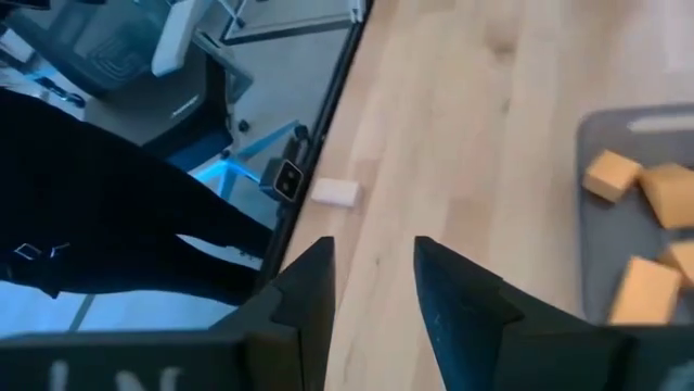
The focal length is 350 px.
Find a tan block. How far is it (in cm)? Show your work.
Location: (612, 176)
Endpoints: (601, 195), (621, 156)
Size in pixels = sqrt((621 - 601)**2 + (195 - 156)**2) = 44 px
Actual size ~ 3.8 cm
Distance from the camera = focal length * actual size / size in pixels = 350 * 3.8 / 44 = 30.2 cm
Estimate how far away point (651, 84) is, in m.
0.356
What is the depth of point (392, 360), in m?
0.341
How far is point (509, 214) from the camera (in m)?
0.358
